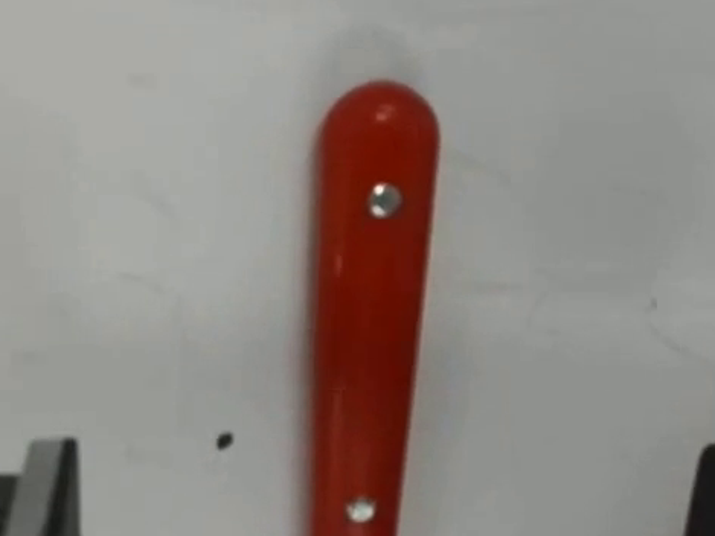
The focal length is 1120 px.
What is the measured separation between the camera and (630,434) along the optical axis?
19.6cm

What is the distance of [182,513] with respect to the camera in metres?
0.186

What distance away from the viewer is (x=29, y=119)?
167 millimetres

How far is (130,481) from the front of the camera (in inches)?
7.22

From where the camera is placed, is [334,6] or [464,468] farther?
[464,468]

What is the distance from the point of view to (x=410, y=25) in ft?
0.573

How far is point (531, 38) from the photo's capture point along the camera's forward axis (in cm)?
17.8

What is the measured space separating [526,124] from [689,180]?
0.028 metres

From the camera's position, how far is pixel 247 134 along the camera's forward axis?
174 millimetres

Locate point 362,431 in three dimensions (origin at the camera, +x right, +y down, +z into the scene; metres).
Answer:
(0.001, 0.026, 0.179)

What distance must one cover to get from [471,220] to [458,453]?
0.040 meters

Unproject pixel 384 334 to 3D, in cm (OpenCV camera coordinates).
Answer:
(0.4, 1.0, 17.5)

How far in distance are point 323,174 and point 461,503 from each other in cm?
6.3

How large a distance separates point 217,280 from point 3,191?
36 mm

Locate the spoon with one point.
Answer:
[368, 355]

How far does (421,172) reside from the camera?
170 millimetres
